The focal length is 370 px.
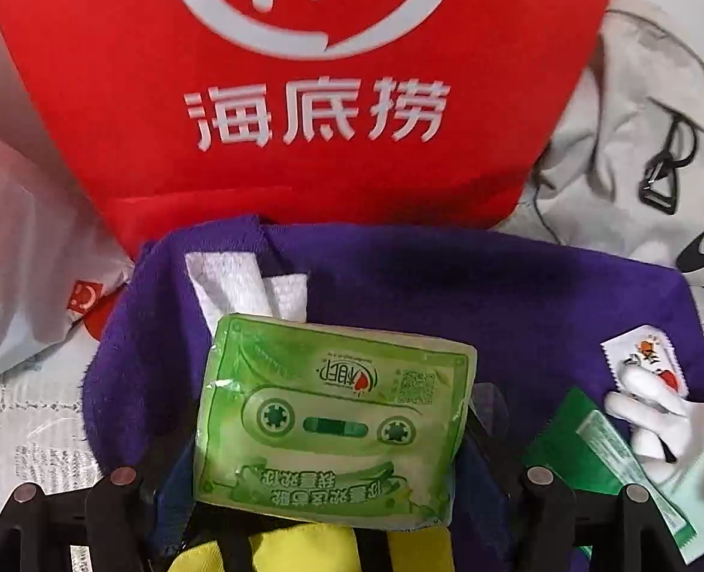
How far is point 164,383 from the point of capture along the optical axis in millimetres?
128

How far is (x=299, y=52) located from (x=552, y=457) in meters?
0.188

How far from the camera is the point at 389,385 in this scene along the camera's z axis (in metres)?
0.092

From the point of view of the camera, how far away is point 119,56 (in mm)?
86

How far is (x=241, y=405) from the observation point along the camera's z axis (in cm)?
8.6

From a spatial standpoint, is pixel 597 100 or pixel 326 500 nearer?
pixel 326 500

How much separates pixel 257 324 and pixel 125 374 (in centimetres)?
6.7

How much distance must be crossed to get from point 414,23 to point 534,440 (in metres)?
0.170

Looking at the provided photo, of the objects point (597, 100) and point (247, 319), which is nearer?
point (247, 319)

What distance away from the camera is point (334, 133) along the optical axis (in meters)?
0.132

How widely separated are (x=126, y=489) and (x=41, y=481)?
0.132 meters

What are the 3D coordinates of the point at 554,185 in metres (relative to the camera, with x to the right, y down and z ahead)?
(0.133, -0.067, 0.208)

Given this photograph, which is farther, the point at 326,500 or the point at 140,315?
the point at 140,315

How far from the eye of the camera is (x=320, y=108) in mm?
122

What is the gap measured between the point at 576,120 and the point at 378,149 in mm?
130

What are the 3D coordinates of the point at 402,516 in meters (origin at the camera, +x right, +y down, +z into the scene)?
(0.014, 0.060, 0.082)

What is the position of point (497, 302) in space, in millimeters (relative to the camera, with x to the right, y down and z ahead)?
(77, 8, 184)

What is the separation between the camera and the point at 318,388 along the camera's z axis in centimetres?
9.0

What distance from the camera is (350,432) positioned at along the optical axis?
0.286ft

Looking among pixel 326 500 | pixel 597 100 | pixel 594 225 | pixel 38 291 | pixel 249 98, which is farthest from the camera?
pixel 594 225

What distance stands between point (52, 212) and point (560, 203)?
29.9cm

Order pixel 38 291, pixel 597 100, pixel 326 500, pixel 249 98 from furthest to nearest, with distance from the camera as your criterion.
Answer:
pixel 597 100 → pixel 38 291 → pixel 249 98 → pixel 326 500

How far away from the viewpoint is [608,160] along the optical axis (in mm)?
169
